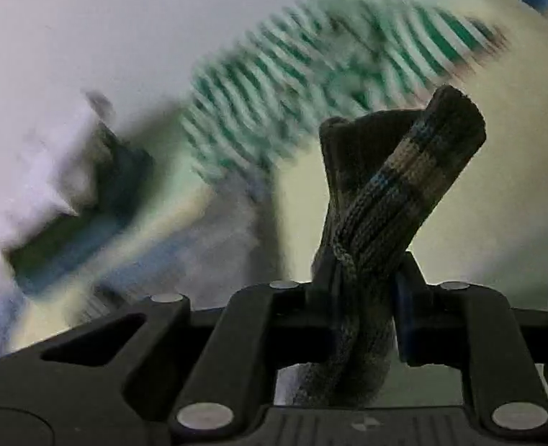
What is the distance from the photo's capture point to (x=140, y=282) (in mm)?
530

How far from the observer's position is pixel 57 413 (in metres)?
0.062

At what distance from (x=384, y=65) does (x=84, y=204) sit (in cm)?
38.6

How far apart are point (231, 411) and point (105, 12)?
2.477 feet

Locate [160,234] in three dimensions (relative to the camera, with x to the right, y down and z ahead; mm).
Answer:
(-123, 15, 575)

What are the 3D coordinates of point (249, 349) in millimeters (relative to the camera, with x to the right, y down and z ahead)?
(-4, 18, 77)

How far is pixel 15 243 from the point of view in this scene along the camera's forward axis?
0.642 metres

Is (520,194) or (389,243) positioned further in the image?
(520,194)

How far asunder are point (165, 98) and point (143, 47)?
3.43 inches

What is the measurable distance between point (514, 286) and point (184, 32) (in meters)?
0.616

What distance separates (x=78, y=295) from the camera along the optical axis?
0.641 metres

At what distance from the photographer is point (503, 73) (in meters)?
0.363

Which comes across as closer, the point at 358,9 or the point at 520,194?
the point at 520,194

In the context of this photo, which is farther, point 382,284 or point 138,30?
point 138,30

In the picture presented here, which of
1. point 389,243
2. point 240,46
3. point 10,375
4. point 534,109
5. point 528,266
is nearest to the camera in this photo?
point 10,375

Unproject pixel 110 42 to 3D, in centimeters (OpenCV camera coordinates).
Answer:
(-24.8, -25.3, 73.3)

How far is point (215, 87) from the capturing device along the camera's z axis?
0.638 meters

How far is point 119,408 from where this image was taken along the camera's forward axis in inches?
2.51

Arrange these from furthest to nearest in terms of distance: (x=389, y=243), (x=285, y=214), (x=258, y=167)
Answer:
1. (x=258, y=167)
2. (x=285, y=214)
3. (x=389, y=243)

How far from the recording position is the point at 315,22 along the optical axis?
0.520 metres

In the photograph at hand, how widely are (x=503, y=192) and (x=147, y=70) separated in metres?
0.604

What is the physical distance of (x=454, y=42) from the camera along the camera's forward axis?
1.337 ft

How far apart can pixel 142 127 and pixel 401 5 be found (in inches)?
18.55
